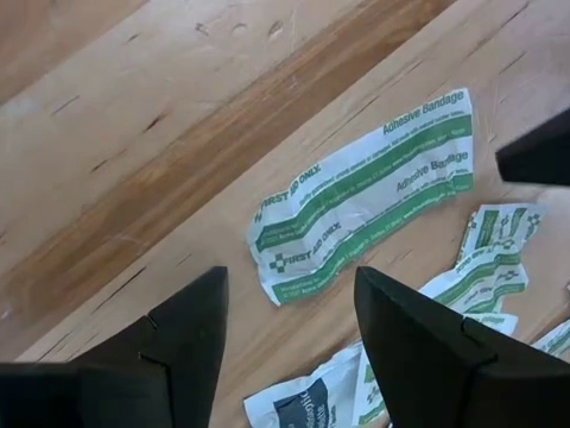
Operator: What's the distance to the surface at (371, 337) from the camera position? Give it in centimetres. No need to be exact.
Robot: 9
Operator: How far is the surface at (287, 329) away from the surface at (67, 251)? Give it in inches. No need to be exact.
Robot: 3
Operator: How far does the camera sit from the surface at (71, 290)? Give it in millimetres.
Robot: 88
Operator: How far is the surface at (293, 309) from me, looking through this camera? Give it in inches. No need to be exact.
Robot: 5
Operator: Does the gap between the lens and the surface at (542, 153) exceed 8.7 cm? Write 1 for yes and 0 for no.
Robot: 1
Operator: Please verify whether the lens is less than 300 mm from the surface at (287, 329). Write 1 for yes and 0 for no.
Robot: 1
